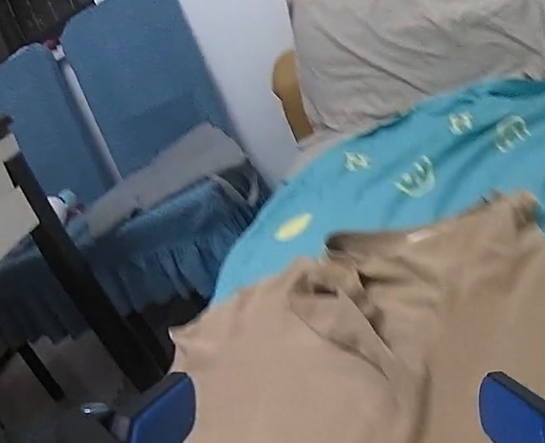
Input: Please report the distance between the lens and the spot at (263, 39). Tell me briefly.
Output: Somewhere near 132.2 cm.
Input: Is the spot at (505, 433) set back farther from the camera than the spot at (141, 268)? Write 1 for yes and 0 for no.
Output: 0
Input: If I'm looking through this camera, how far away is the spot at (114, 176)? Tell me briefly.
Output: Roughly 151.8 cm.
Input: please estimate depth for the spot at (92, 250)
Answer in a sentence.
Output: It's about 117.5 cm away.
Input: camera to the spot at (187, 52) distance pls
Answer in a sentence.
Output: I'd estimate 137.6 cm.
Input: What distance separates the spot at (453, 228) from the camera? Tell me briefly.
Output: Looks like 54.3 cm.
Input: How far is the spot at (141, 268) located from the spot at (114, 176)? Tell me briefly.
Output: About 43.5 cm, straight-line.
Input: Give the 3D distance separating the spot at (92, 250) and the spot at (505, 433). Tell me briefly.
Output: Approximately 116.2 cm.
